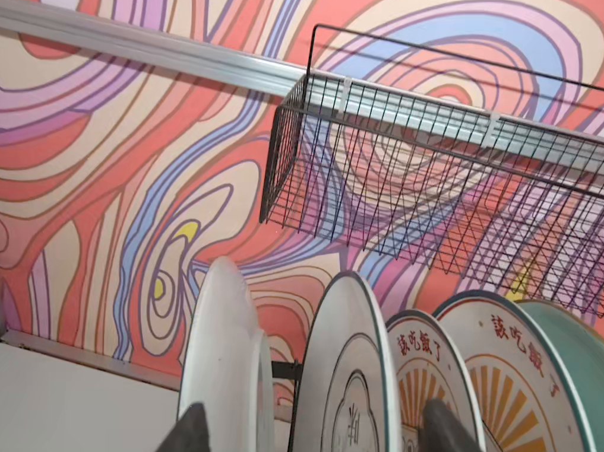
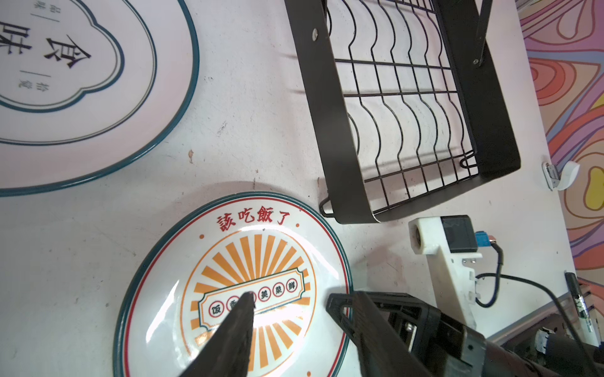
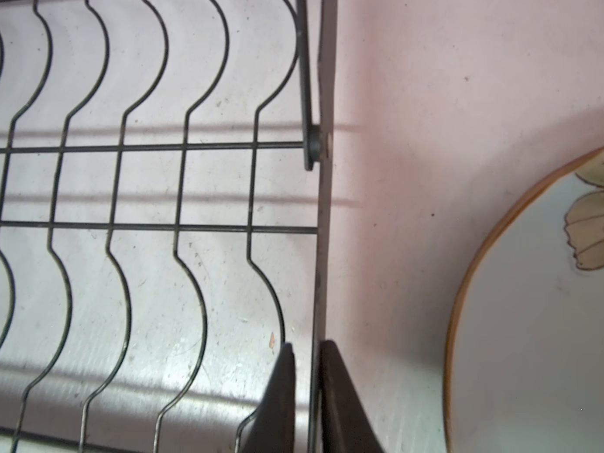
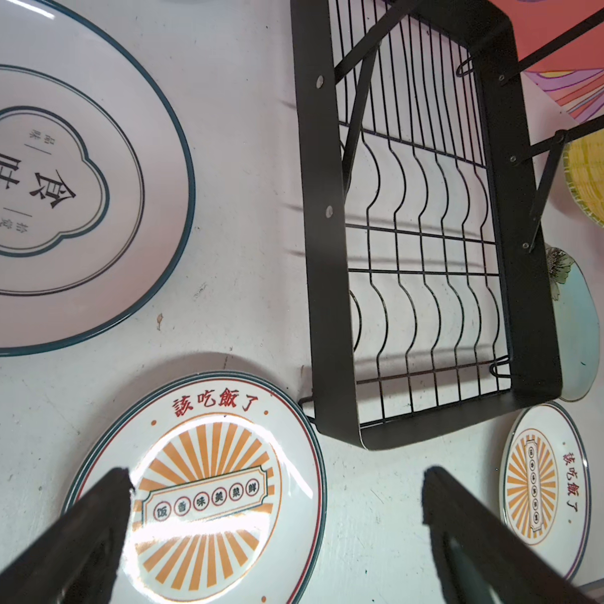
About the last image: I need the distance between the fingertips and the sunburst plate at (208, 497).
approx. 168 mm
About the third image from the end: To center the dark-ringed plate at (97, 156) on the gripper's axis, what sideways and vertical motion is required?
145 mm to the left / 37 mm up
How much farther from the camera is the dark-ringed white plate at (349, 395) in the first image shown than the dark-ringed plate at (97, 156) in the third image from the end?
118 mm
